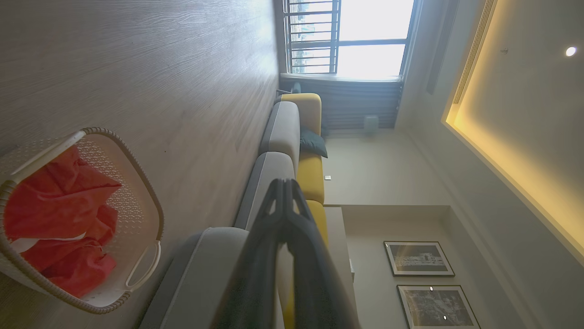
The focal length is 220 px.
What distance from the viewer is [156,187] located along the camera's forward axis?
712 millimetres

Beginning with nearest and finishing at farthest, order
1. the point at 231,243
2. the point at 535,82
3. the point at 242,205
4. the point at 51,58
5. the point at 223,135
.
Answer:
the point at 51,58 → the point at 231,243 → the point at 223,135 → the point at 242,205 → the point at 535,82

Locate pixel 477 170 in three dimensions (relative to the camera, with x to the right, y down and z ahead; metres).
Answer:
(2.081, 0.140, 2.405)

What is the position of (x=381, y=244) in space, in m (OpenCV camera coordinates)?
(0.985, 0.942, 2.390)

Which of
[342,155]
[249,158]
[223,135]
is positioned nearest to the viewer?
[223,135]

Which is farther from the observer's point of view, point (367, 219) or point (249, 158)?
point (367, 219)

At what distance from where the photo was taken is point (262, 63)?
2270 mm

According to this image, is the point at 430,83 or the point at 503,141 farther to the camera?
the point at 430,83

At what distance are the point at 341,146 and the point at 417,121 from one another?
134.5 centimetres

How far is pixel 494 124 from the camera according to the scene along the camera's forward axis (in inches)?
99.28

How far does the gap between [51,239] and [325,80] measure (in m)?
3.542

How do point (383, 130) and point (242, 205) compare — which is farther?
point (383, 130)

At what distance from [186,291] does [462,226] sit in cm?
264.4

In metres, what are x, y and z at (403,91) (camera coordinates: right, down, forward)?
(1.791, -1.053, 3.500)

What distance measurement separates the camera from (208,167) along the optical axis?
3.586ft

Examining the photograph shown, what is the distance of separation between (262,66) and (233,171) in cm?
132.4

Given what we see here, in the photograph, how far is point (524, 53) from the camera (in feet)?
7.210

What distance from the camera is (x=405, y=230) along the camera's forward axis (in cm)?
250.9

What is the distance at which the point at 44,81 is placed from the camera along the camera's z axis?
400 mm

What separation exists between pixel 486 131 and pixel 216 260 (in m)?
3.313

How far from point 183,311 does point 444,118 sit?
359.9 cm

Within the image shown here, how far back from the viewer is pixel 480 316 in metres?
1.771

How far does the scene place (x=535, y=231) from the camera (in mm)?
1754
